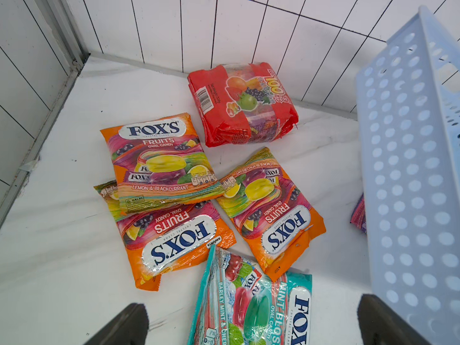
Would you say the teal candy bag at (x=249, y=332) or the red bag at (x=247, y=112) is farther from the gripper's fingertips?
The red bag.
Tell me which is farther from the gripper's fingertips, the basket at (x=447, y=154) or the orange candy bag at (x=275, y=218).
The orange candy bag.
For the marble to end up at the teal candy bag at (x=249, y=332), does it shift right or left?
Right.
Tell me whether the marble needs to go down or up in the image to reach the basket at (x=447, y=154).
Up.
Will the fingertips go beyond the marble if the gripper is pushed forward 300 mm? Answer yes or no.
Yes.
